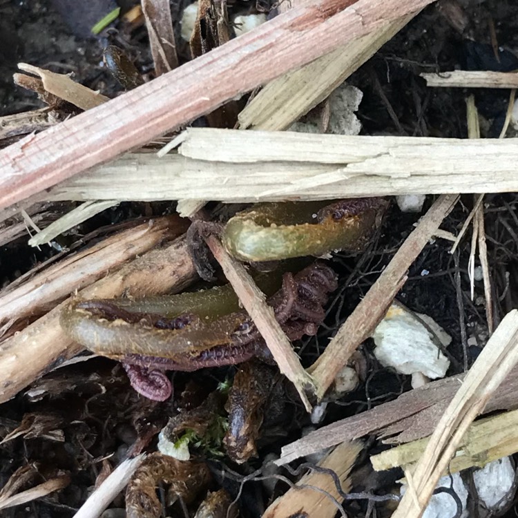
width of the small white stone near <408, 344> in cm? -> Approximately 1.0 centimetres.
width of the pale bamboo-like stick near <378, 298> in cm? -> Approximately 0.4 centimetres.
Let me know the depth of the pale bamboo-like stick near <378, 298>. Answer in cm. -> Approximately 13.4 centimetres.
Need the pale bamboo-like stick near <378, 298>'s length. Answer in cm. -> Approximately 3.7 centimetres.
